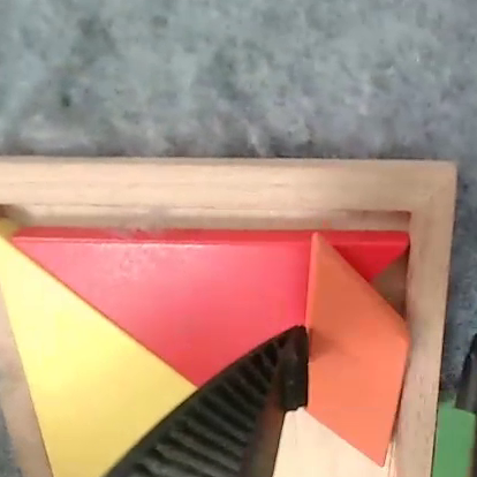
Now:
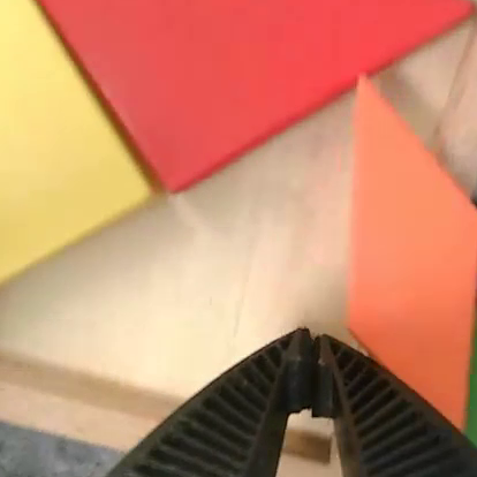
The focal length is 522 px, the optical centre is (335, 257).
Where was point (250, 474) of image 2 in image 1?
on the gripper
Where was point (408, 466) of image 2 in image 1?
on the gripper
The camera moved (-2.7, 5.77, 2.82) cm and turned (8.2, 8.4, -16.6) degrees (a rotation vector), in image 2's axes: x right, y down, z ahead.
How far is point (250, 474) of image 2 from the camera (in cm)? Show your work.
Match in image 1: it moves with the camera, so can't triangulate
Estimated depth ≈ 8.8 cm
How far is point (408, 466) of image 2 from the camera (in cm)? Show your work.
Match in image 1: it moves with the camera, so can't triangulate
Estimated depth ≈ 8.5 cm
